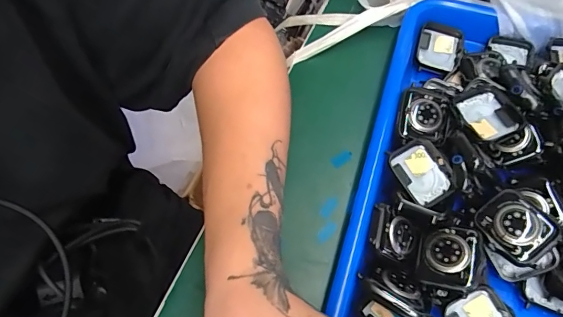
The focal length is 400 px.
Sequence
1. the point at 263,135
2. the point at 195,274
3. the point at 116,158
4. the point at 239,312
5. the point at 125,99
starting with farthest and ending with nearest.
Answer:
the point at 116,158 > the point at 125,99 > the point at 195,274 > the point at 263,135 > the point at 239,312

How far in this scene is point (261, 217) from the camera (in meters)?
0.21

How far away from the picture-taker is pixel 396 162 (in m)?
0.28

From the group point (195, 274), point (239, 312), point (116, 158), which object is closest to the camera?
point (239, 312)

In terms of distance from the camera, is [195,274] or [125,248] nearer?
[195,274]

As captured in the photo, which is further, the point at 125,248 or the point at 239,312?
the point at 125,248

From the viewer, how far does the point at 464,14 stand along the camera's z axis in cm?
33.9

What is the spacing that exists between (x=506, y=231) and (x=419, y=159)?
0.07 meters

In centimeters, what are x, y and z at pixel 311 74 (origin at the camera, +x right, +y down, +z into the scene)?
(2.6, -7.3, 35.3)

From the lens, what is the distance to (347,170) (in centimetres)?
30.7

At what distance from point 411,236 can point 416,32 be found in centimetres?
18.2

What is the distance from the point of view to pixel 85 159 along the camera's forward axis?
318 mm

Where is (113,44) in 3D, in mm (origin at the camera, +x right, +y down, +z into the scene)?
(-116, -79, 281)

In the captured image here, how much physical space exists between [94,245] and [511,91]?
37.4 cm

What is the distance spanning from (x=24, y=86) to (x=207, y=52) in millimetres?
119

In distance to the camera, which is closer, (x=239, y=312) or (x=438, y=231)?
(x=239, y=312)

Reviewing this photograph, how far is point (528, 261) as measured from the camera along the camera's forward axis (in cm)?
24.4

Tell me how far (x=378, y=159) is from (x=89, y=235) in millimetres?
273

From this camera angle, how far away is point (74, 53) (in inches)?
10.87

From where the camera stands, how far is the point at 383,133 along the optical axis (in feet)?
0.96

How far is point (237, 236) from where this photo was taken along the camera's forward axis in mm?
197

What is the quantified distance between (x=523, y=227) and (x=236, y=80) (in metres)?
0.20

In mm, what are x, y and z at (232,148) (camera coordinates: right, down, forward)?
(-28, -6, 237)
